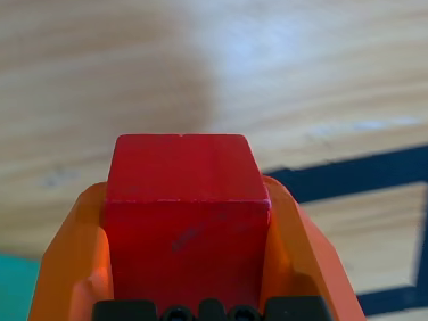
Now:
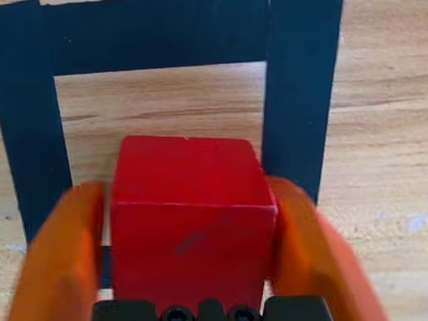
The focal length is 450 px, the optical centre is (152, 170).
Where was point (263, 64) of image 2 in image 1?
[426, 183]
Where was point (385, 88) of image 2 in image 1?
out of view
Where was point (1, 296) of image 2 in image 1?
out of view
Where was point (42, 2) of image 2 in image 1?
[289, 168]
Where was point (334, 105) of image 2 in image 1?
out of view
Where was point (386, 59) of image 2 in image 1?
out of view
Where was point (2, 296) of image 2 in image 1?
out of view
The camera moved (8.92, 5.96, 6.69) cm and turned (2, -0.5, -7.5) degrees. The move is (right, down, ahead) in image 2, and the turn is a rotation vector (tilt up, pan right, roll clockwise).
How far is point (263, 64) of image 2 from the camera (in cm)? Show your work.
Match in image 1: (426, 183)
Lens distortion: small
Corrected for the turn = (426, 183) rotated by (-2, 0.5, 7.5) degrees = (427, 235)
Disparity in y = 235 - 64 = 171 px
Pixels from centre = 235 - 170 = 65 px
Depth = (focal length · move down - pixels from centre · move ahead) / disparity = (450 · 5.96 - 65 · 6.69) / 171 = (2682 - 434.85) / 171 = 2247.15 / 171 = 13.1 cm
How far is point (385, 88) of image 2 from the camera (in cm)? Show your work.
Match in image 1: out of view, so can't triangulate
Estimated depth ≈ 13.2 cm
